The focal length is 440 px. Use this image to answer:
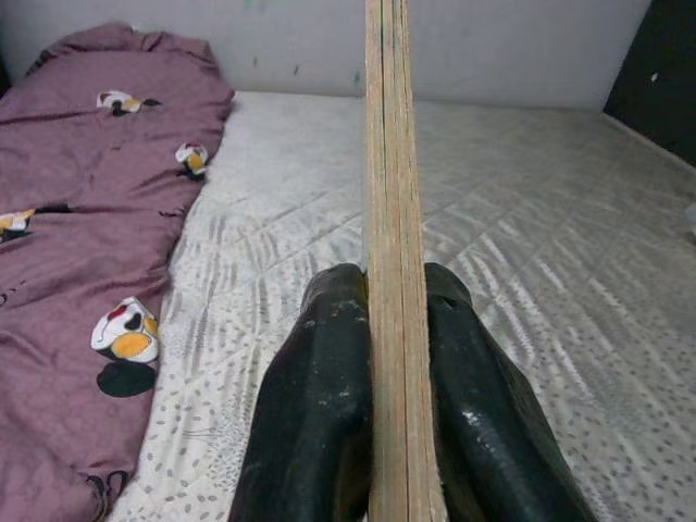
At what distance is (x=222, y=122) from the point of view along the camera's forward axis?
108.0 cm

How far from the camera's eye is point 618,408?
1.720ft

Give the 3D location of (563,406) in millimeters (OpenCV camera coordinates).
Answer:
(250, 172, 520)

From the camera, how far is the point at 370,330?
7.0cm

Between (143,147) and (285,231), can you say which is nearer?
(285,231)

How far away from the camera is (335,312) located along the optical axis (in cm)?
7.1

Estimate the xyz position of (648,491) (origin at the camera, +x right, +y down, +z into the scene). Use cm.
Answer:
(30.2, 23.5, 44.9)

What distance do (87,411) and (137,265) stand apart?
0.219 m

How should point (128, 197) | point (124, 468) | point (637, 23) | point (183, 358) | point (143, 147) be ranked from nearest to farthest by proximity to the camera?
point (124, 468), point (183, 358), point (128, 197), point (143, 147), point (637, 23)

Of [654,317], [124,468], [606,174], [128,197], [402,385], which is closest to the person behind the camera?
[402,385]

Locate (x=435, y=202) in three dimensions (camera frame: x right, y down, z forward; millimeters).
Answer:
(166, -114, 876)

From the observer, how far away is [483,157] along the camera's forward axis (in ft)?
3.573

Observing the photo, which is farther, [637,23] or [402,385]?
[637,23]

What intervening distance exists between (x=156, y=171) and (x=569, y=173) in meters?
0.922

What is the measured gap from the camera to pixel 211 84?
1127mm

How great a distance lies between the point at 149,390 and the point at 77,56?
101.5 centimetres

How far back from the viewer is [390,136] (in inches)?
3.33

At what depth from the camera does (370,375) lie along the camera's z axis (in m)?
0.063

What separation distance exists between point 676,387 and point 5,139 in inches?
47.44

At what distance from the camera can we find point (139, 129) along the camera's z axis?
945mm

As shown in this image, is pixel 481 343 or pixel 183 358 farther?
pixel 183 358

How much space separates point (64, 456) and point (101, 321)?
0.174 meters
